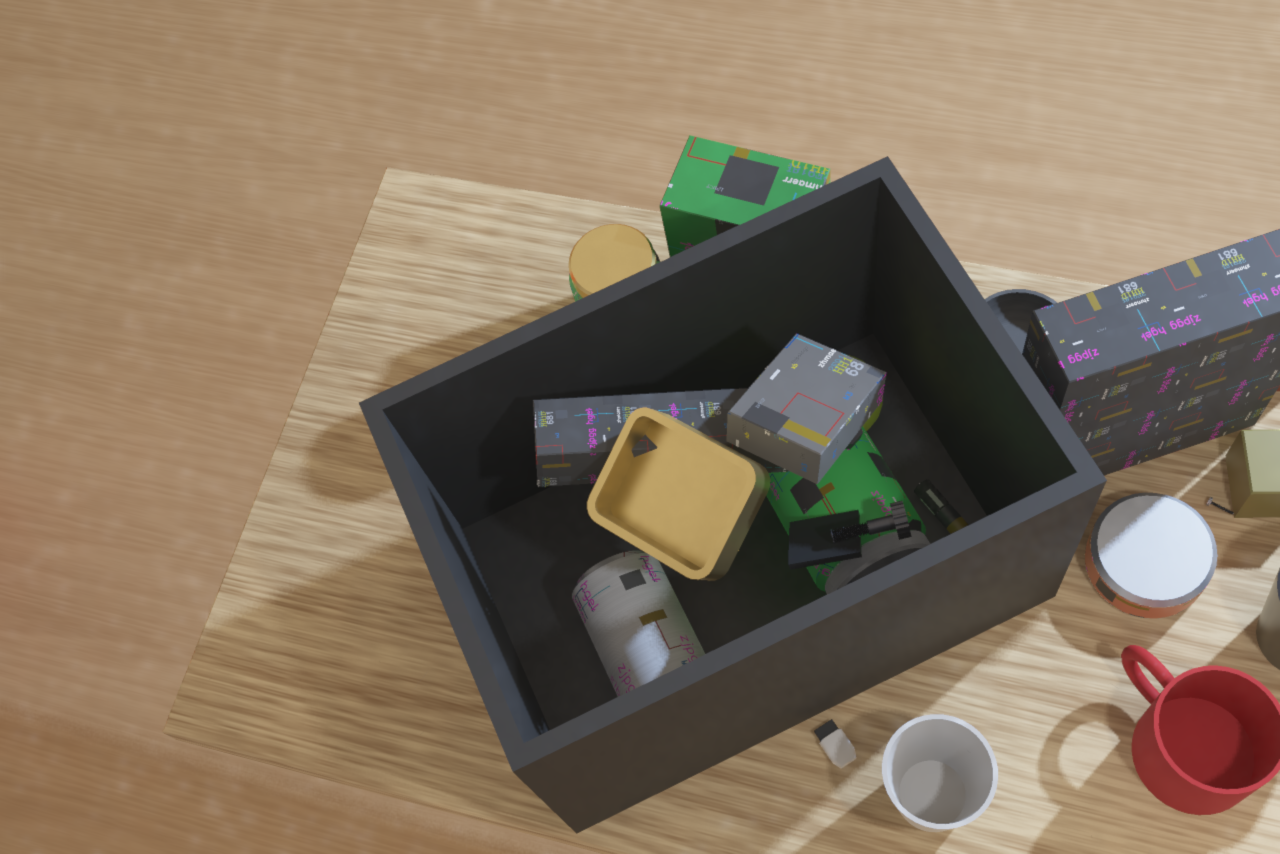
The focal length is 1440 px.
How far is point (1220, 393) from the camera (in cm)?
98.5
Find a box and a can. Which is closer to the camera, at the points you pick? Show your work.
Box: pixel (805, 408), depth ≈ 90.0 cm
Can: pixel (1150, 555), depth ≈ 100.2 cm
Comparison: 90.0 < 100.2
Answer: box
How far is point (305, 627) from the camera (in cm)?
109.6
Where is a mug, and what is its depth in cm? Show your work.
Position in the image: (1203, 734)
Opposite edges: (1200, 667), (1200, 814)
Apparent size = 814 - 667 = 147 px
Real size ≈ 9.6 cm
Distance = focal length · real size / apparent size = 1440 · 9.6 / 147 = 94.0 cm
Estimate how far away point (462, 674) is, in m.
1.065
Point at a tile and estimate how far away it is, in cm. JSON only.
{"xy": [819, 540], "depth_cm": 93.3}
